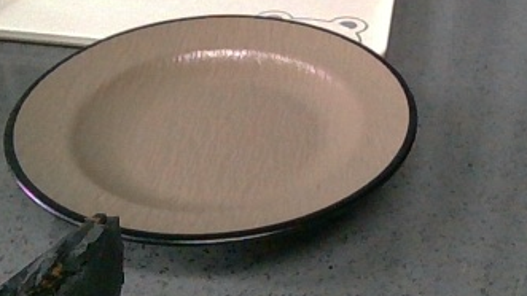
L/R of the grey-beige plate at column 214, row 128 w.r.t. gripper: left
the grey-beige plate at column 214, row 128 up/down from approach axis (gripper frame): down 6 inches
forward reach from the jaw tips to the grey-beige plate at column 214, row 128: 10 inches
